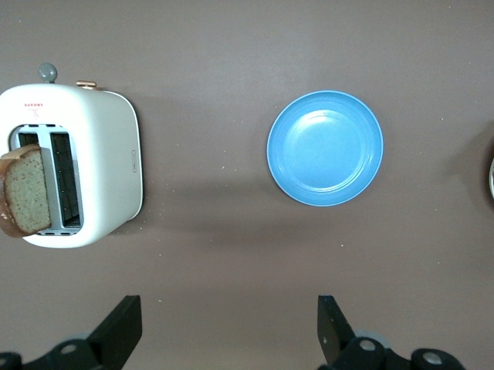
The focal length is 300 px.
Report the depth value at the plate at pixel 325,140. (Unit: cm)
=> It's roughly 52.5 cm from the lens.
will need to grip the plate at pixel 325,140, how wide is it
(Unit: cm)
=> I'd put it at 19.9 cm.
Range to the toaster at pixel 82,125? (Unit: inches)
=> Around 14.9 in.
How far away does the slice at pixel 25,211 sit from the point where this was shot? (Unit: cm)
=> Roughly 36.0 cm from the viewpoint.
